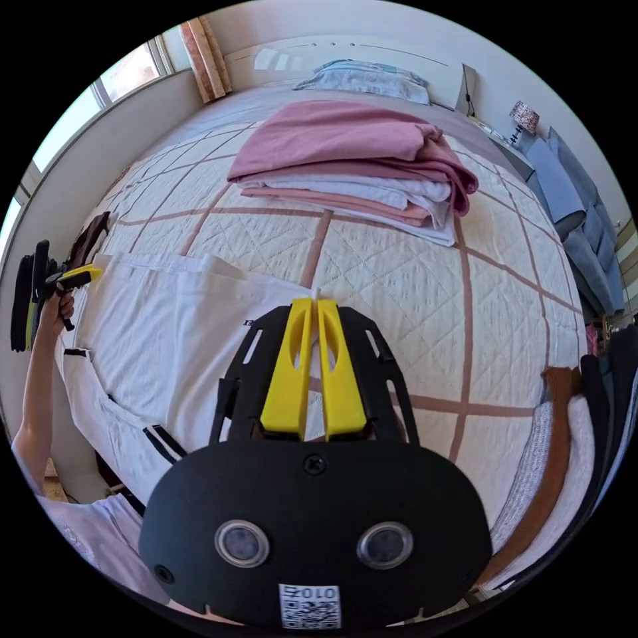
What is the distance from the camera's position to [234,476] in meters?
0.040

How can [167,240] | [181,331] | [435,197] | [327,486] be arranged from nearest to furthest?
[327,486]
[435,197]
[181,331]
[167,240]

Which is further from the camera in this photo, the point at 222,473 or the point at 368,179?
the point at 368,179

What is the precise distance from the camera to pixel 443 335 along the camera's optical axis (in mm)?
163

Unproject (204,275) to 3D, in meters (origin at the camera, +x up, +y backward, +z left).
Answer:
(0.059, -0.194, 0.137)

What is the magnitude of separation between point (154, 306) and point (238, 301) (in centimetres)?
13.5

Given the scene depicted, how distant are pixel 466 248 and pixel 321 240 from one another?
19.1 centimetres

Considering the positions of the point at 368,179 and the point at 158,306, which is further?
the point at 158,306

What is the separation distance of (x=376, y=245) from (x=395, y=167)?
0.286 feet

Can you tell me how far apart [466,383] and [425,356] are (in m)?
0.059

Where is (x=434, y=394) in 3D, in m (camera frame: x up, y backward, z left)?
(-0.065, -0.149, -0.109)

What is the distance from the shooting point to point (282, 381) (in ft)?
0.236

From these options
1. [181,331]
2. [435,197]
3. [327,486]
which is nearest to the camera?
[327,486]

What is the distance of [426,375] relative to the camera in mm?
154

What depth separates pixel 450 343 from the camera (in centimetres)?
16.0

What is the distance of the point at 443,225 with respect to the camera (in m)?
0.175

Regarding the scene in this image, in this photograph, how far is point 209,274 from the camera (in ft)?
0.634

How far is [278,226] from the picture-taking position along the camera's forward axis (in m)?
0.207

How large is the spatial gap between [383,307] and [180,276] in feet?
0.811

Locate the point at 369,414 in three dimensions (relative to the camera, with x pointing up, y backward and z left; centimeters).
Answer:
(-3.2, -6.2, -1.8)

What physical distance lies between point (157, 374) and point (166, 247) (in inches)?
7.47

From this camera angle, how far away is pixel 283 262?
192mm

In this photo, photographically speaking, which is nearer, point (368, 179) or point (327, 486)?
point (327, 486)
